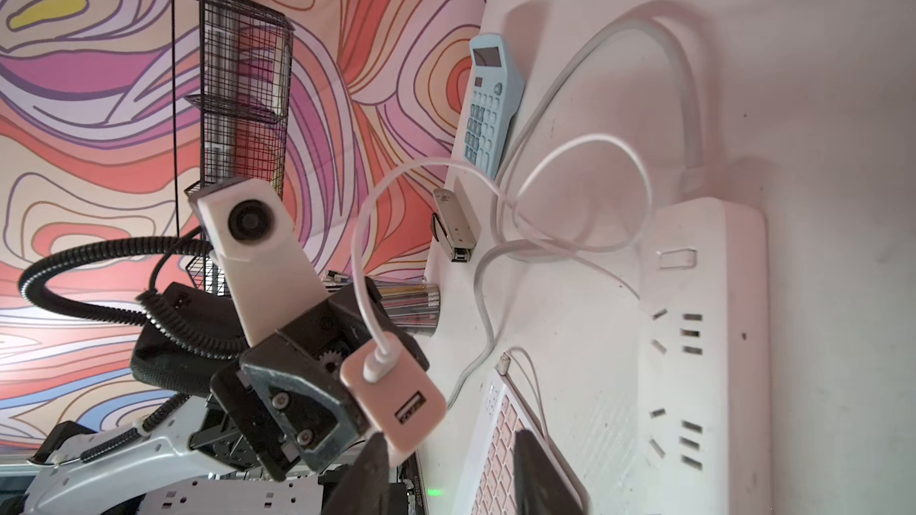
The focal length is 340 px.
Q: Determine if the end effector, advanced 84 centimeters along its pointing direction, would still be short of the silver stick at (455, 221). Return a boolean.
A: false
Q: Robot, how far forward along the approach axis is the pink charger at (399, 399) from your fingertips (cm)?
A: Roughly 3.5 centimeters.
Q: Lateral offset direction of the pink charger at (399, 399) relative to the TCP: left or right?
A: For the pink charger at (399, 399), it's left.
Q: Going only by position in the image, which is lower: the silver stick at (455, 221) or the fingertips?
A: In the image, the fingertips appear lower than the silver stick at (455, 221).
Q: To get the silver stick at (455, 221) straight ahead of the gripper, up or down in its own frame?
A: To aim directly at the silver stick at (455, 221), the end effector must shift, in its own frame, down.
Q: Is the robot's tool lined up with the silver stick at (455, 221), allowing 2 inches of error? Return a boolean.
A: false
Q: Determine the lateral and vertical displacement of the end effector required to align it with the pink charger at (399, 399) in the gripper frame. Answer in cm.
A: It's 2.3 centimeters left and 2.1 centimeters down in the gripper's frame.
